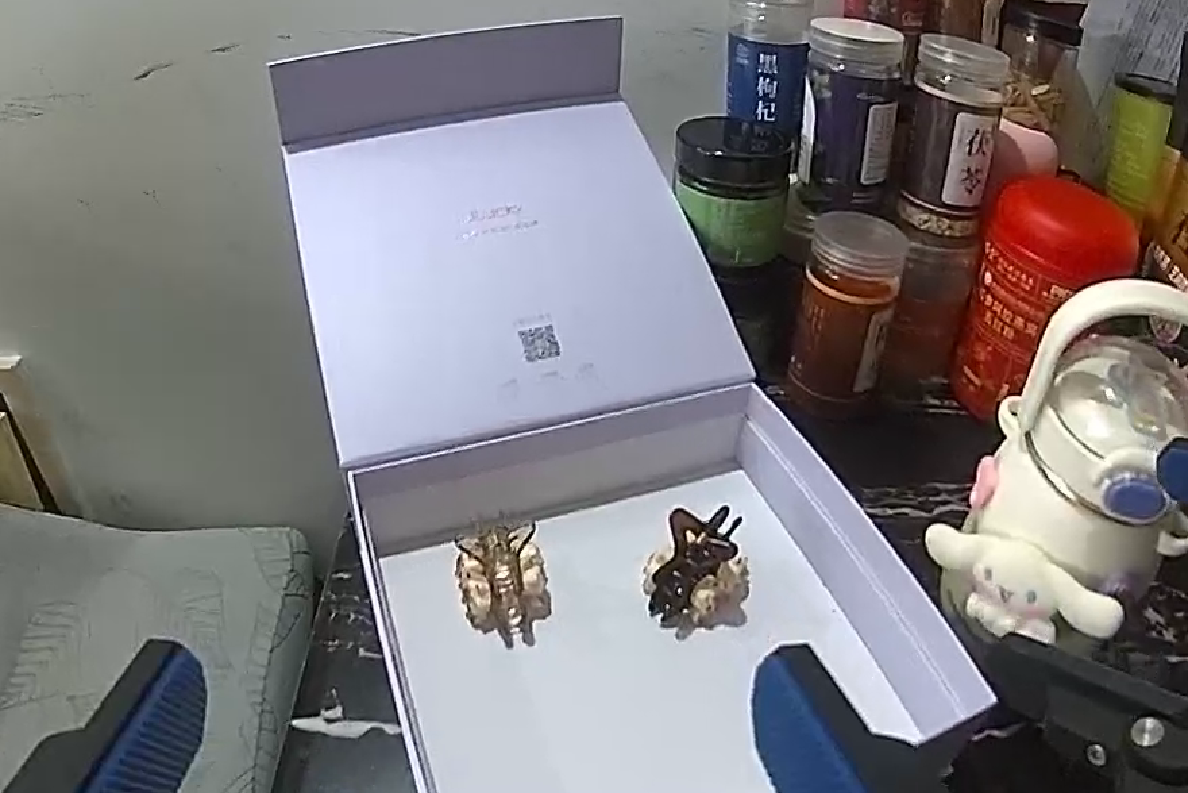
**Question:** Poking the dark brown clip at (694,574) so it drifts away from the gold hair clip at (502,581): left or right side, as the camera sees it?
**Answer:** left

**Question:** Which piece, right or left, would the dark brown clip at (694,574) land in if the picture were sliced top to bottom at a point between the dark brown clip at (694,574) and the gold hair clip at (502,581)?
**Answer:** right

**Question:** Sliding the red canister straight sideways out of the frame, which way is the longer trip, right or left?
**Answer:** left

**Question:** If the photo were rotated 180 degrees, which side would the red canister end up on, right or left?
**Answer:** left

**Question:** In standard image coordinates, is the x value of the open lavender box at (860,553) less than half the image width?
**Answer:** no

